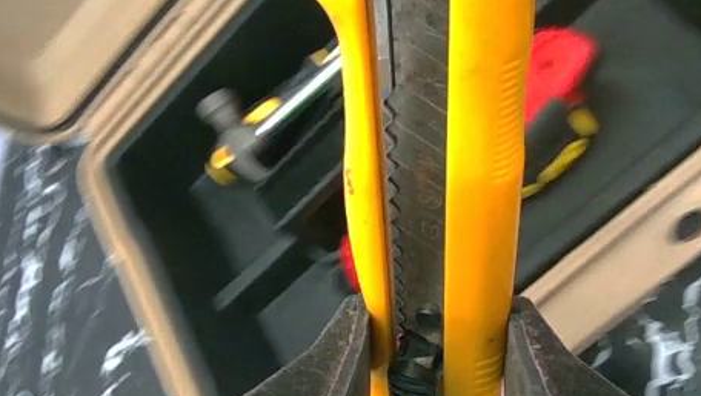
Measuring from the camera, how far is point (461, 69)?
0.09m

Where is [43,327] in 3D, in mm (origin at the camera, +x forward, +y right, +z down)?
(676, -287, 125)

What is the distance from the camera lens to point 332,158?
0.941ft

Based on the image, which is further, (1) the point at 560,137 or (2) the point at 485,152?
(1) the point at 560,137

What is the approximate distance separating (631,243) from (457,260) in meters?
0.12

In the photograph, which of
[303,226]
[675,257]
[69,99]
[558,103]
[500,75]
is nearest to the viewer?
[500,75]

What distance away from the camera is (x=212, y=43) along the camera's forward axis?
348mm

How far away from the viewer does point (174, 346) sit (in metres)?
0.32

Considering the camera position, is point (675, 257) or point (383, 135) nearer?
point (383, 135)

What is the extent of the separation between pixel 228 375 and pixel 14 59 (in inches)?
8.08

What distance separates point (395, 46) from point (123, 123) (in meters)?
0.31

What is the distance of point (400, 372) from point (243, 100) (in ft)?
0.86

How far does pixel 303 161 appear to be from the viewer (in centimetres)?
29.4

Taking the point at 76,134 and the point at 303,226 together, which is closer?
the point at 303,226

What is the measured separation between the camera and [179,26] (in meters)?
0.36

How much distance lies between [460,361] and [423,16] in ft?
0.22

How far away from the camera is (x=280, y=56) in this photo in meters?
0.36

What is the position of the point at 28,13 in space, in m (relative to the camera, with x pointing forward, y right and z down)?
(0.368, -0.161, -0.093)

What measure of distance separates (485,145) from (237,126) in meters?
0.26

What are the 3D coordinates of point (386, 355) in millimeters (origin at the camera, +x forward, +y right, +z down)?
(129, 7, 31)

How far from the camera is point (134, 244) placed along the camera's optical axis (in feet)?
1.15

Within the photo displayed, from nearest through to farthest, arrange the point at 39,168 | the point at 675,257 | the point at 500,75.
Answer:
1. the point at 500,75
2. the point at 675,257
3. the point at 39,168

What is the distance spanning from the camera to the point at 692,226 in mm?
198
